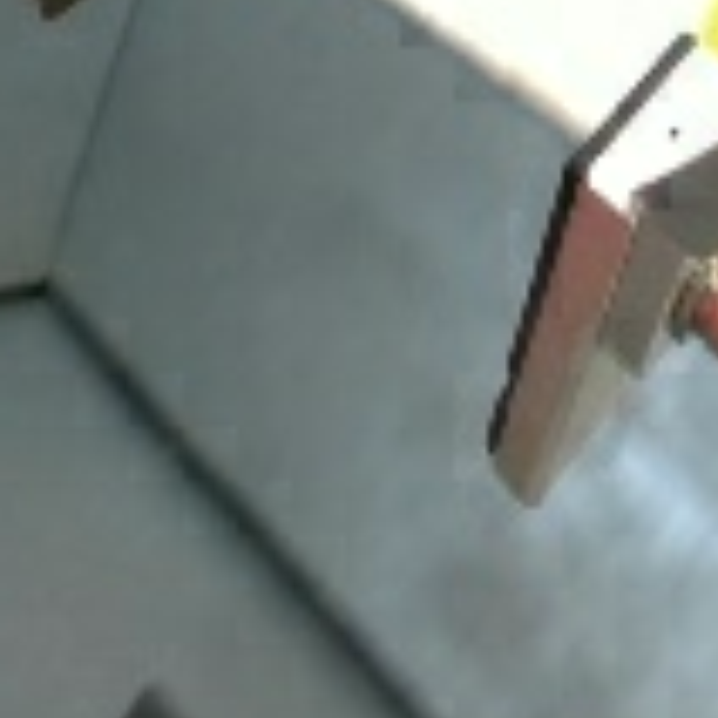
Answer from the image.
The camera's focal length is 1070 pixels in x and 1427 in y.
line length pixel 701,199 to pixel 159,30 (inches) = 19
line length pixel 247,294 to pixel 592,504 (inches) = 7
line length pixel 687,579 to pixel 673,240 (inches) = 13
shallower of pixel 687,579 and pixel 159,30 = pixel 687,579
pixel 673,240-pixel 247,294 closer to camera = pixel 673,240
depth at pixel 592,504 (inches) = 17
